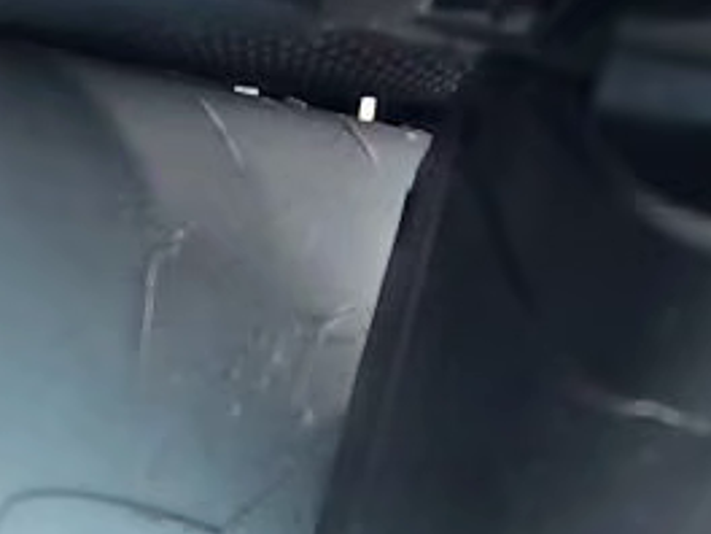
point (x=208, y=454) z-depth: 75 mm.
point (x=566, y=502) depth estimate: 54 mm.
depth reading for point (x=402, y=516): 62 mm.
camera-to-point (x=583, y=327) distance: 52 mm.
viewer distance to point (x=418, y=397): 61 mm.
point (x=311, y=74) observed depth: 77 mm.
